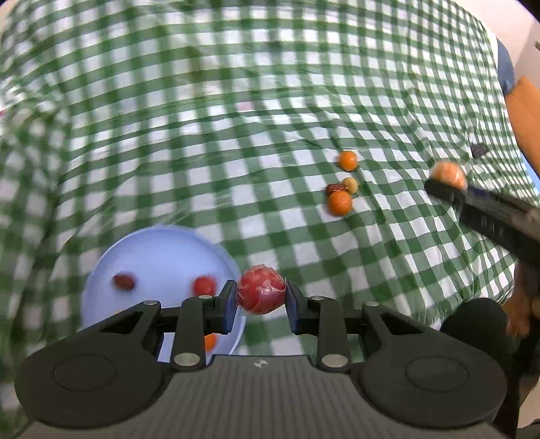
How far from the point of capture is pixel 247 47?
0.440 meters

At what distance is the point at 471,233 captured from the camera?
0.367m

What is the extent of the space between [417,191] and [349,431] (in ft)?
1.580

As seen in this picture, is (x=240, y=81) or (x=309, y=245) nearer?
(x=309, y=245)

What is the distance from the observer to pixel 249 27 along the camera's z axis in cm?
41.5

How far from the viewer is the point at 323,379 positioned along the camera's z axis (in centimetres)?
5.2

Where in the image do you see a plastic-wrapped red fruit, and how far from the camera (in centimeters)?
(261, 289), 13.4 centimeters

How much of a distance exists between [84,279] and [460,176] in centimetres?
45.7

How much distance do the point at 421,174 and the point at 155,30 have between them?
2.030 feet

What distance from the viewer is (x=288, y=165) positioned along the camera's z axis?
0.413 m

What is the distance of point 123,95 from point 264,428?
0.560m

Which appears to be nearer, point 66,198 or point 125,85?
point 66,198

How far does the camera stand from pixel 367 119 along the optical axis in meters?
0.509

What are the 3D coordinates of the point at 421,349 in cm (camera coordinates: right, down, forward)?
(4.7, 3.6, 5.6)

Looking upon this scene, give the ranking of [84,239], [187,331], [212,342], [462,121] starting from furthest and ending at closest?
[462,121] → [84,239] → [212,342] → [187,331]

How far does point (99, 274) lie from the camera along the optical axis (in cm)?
26.2

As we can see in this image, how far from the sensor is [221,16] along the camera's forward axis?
382 mm

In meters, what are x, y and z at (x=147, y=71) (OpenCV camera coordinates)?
(-0.233, -0.312, 0.399)
